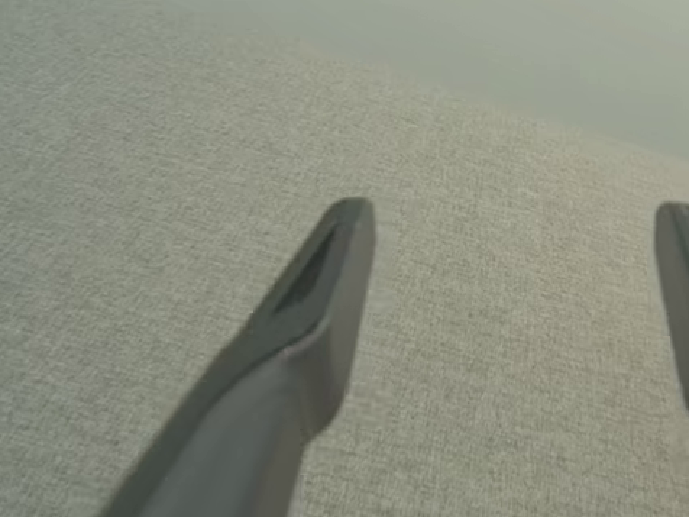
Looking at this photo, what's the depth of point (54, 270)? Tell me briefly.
The camera depth at point (54, 270) is 10.2 inches.
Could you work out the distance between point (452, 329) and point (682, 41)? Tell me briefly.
The 3D distance between point (452, 329) and point (682, 41) comes to 21.3 inches.
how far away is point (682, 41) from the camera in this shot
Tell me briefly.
By my estimate, point (682, 41) is 25.4 inches from the camera.
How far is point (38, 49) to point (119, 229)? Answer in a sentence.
Measured point to point, point (38, 49) and point (119, 229) are 5.9 inches apart.
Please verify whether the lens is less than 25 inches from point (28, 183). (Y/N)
Y
